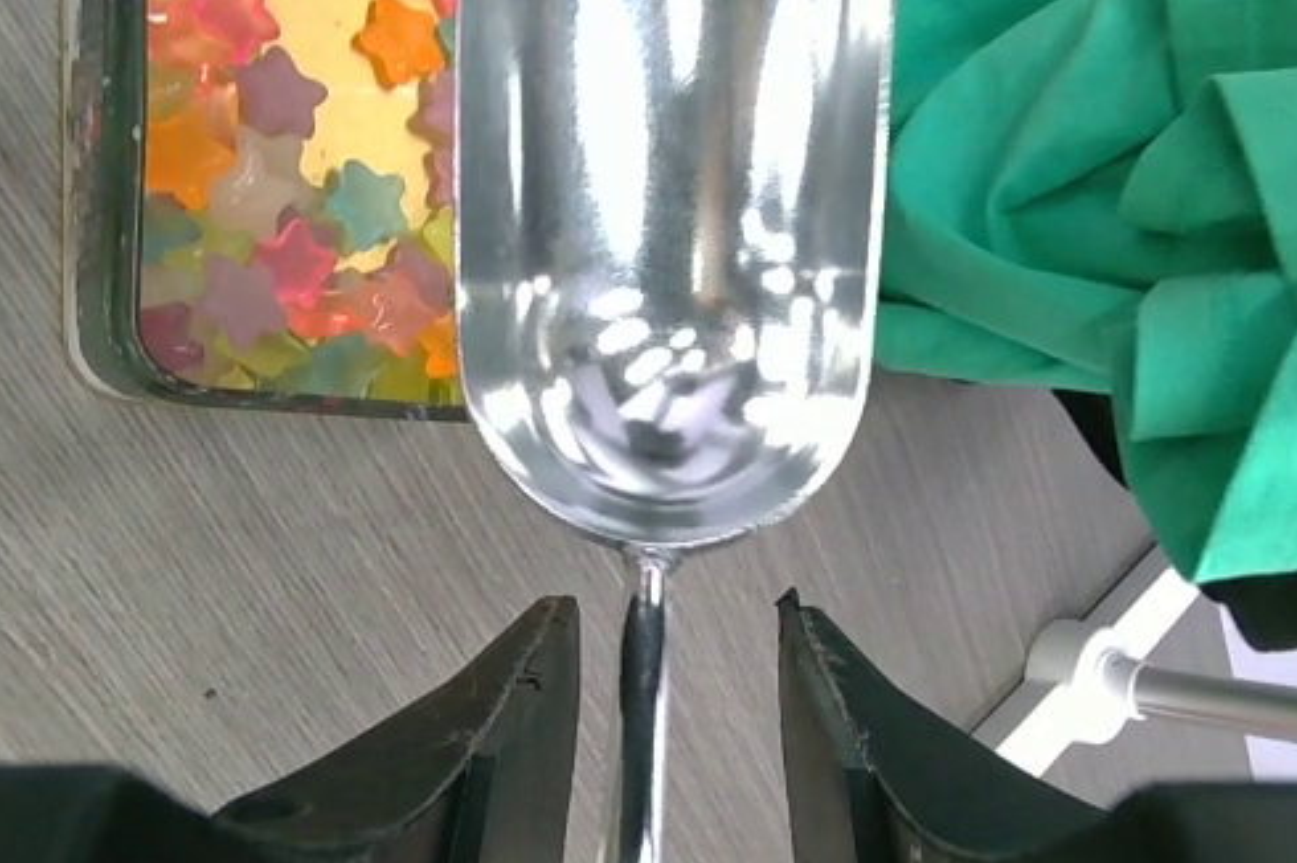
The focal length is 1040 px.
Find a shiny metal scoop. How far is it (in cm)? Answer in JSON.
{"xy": [678, 35], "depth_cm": 13.4}
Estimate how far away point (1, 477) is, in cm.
21.7
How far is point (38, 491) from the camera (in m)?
0.222
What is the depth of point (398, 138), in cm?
26.3
